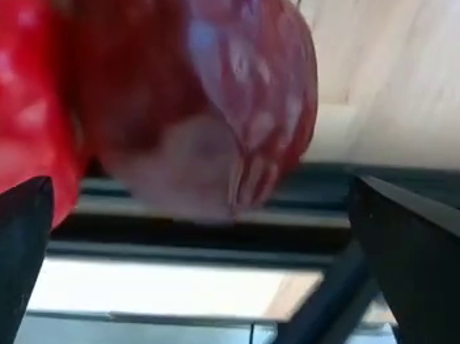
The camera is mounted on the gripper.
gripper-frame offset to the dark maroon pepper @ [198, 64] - left 0.004 meters; up 0.033 meters; forward 0.010 meters
